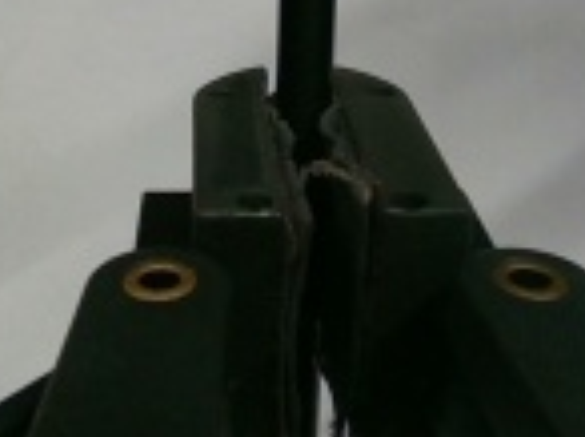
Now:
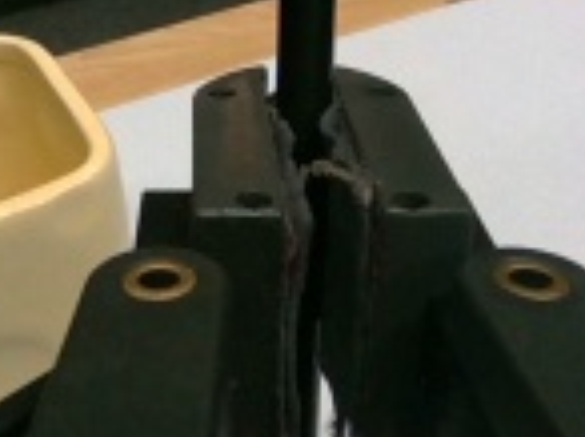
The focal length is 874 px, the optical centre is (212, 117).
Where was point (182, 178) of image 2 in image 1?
out of view
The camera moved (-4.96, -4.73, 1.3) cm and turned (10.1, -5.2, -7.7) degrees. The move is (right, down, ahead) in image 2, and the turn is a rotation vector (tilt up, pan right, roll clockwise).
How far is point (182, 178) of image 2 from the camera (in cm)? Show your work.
Match in image 1: out of view, so can't triangulate
Estimated depth ≈ 36.9 cm
